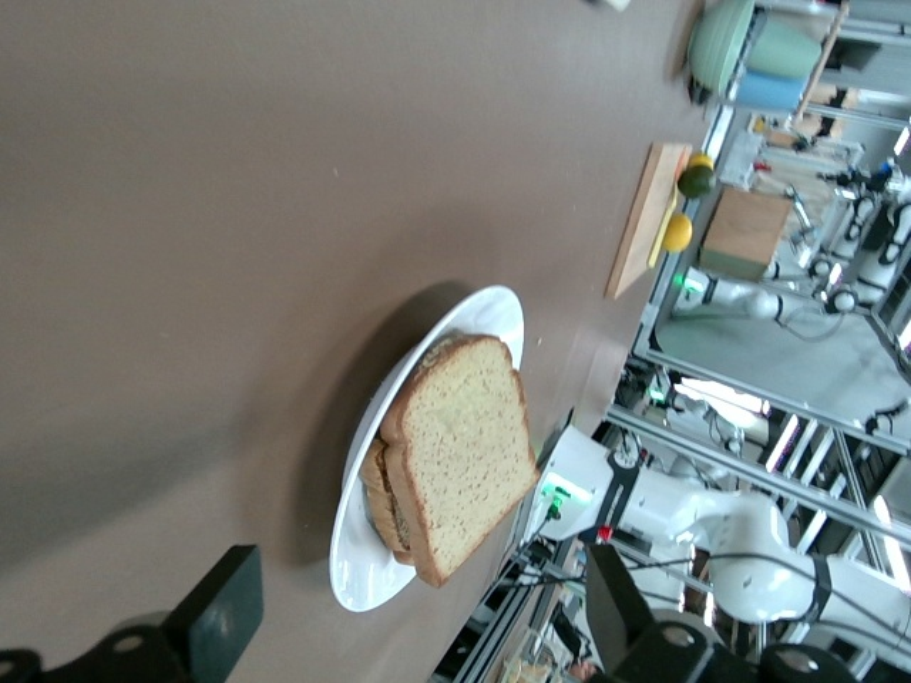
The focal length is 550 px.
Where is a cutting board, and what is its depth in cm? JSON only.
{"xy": [669, 157], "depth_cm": 87.4}
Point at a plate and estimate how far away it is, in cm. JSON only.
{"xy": [367, 576], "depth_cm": 35.0}
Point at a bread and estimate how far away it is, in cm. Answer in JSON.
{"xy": [460, 456], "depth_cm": 33.7}
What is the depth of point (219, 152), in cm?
17.8
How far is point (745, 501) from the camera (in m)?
0.90
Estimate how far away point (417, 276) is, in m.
0.32
